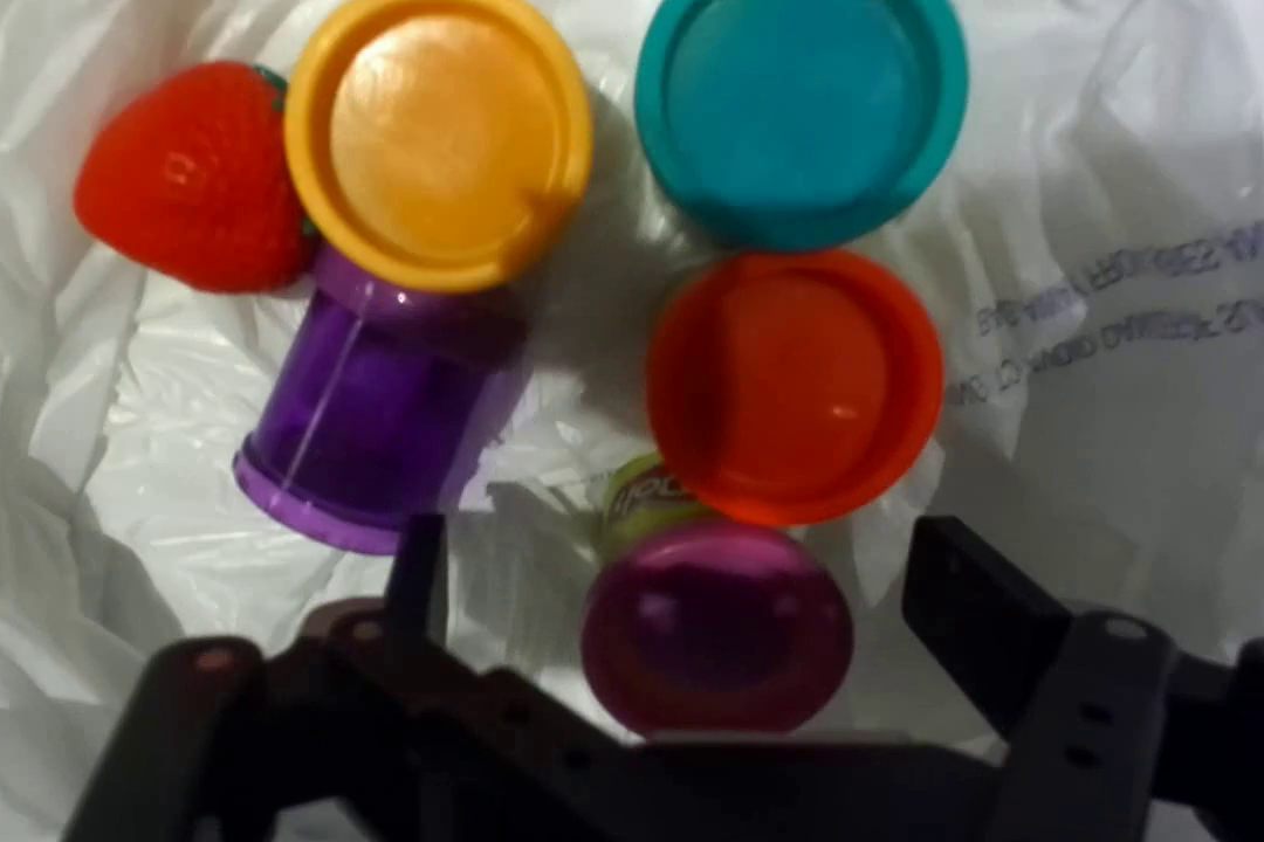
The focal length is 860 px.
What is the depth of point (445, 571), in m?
0.146
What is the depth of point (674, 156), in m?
0.142
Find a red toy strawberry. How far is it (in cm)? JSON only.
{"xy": [184, 197], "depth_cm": 15.8}
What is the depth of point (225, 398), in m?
0.209
